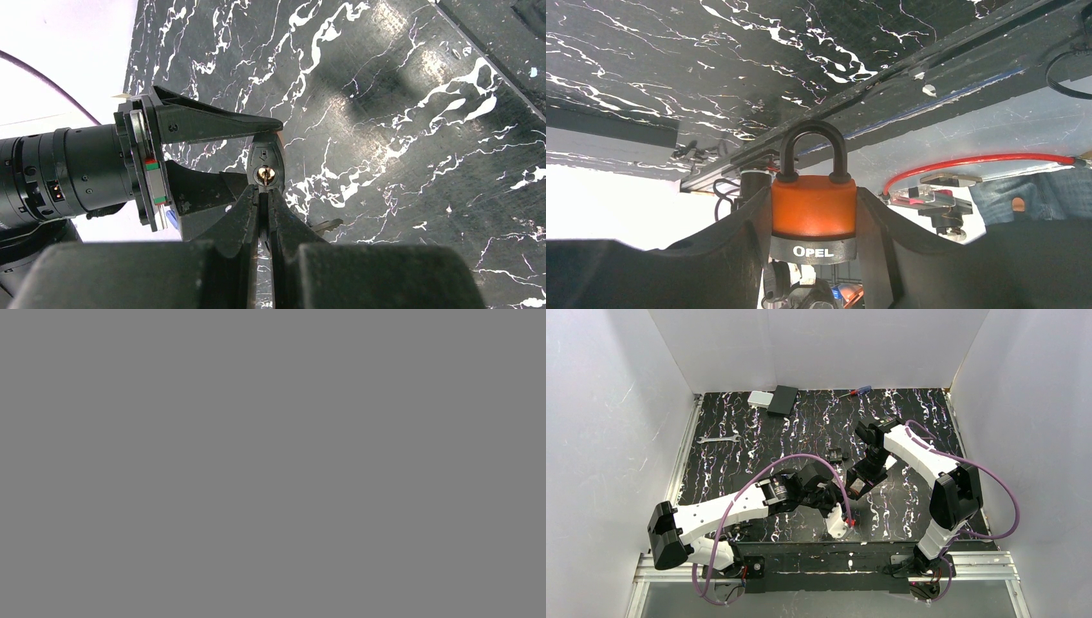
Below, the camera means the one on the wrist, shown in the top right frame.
Operator: camera to the padlock at (813, 215) distance pls
Robot: 13.4 cm
Operator: The padlock at (813, 215): how wide?
Robot: 4.2 cm
Operator: From end to end, how long is the padlock at (813, 215)?
Robot: 7.1 cm
